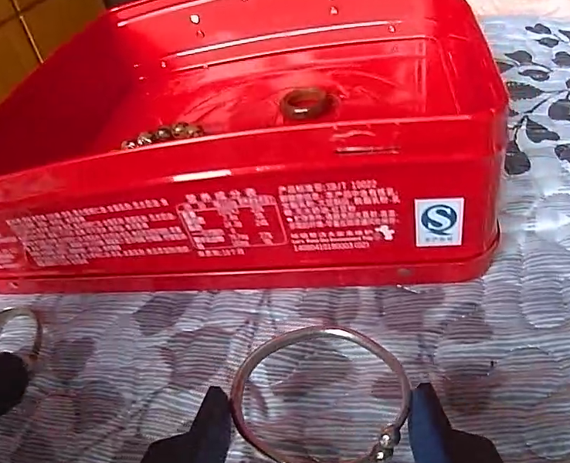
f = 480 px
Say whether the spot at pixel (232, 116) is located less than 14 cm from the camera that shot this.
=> no
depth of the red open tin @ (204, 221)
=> approximately 15.7 cm
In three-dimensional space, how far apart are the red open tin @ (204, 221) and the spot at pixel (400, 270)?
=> approximately 6.9 cm
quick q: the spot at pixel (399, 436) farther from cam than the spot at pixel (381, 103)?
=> no
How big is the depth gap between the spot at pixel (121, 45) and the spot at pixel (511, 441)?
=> approximately 22.9 cm
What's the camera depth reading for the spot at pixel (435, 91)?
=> approximately 26.5 cm
